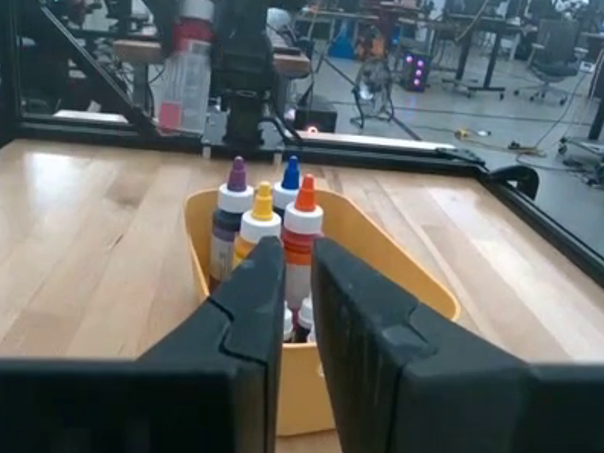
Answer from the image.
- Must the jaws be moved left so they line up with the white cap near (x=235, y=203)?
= Yes.
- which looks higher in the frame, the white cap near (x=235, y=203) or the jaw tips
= The white cap near (x=235, y=203).
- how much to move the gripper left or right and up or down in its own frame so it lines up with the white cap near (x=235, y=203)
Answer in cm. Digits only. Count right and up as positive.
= (-1.9, -8.1)
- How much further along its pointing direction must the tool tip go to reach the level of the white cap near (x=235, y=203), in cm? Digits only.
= 24.0
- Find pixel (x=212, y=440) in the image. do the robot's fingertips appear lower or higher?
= Higher.
